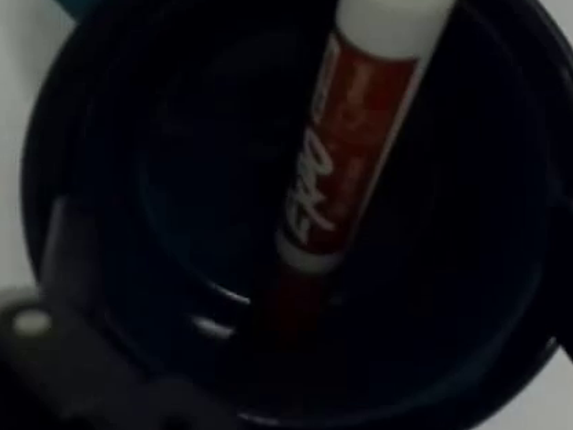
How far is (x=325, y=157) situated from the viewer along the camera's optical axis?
194mm

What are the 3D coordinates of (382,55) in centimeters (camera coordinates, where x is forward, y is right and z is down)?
(17.2, 1.6, -2.7)

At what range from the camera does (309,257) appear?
0.707ft

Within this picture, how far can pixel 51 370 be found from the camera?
109 mm

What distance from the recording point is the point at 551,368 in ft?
0.926

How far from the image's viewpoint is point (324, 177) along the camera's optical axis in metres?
0.198

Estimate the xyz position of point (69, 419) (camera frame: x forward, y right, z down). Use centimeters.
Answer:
(9.6, -2.1, 1.9)

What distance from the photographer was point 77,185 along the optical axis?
0.200 meters

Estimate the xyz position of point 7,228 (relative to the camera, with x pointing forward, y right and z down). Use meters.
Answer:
(0.273, -0.077, 0.004)

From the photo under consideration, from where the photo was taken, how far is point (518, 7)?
0.631 ft

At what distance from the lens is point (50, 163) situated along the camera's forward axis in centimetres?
19.5

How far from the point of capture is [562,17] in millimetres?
274
